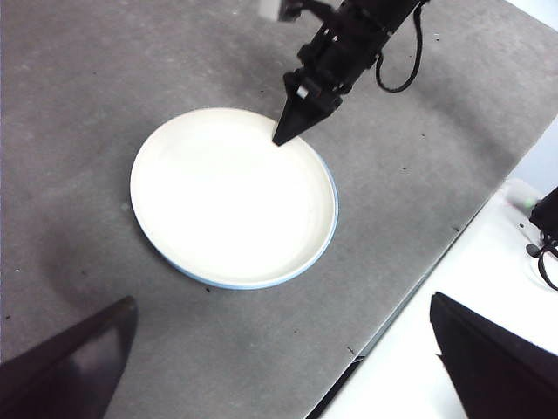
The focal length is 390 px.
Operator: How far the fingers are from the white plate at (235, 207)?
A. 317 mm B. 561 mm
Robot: A
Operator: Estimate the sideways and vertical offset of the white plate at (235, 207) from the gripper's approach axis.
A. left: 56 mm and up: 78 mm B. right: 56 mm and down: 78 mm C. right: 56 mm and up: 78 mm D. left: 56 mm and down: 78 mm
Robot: D
